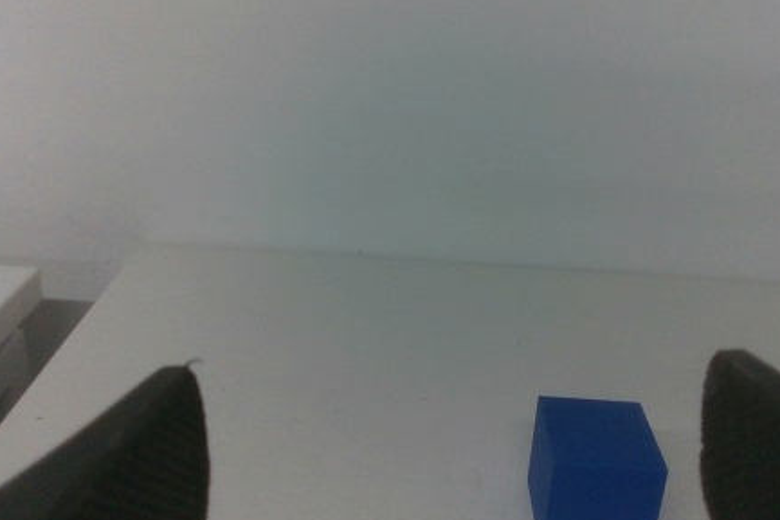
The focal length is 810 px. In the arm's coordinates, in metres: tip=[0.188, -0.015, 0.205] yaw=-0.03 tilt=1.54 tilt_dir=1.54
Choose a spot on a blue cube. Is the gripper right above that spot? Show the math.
Blue cube: pixel (597, 475)
Going straight down, the gripper lands: below the image
Error right in the image ≈ 0.087 m
Error up in the image ≈ 0.182 m
Image right, in the arm's axes = (cos(yaw), sin(yaw)) = (cos(-0.03), sin(-0.03)) = (1.000, -0.030)
Image up, in the arm's axes = (-sin(yaw), cos(yaw)) = (0.030, 1.000)
Move = error right * image right + error up * image up = 0.087 * (1.000, -0.030) + 0.182 * (0.030, 1.000) = (0.092, 0.179) m
New position = tip + move = (0.188, -0.015) + (0.092, 0.179) = (0.280, 0.164) m
Length of the move = sqrt(0.092^2 + 0.179^2) = 0.201 m
Lined up (within 0.02 m)? 0.201 >= 0.02, so no
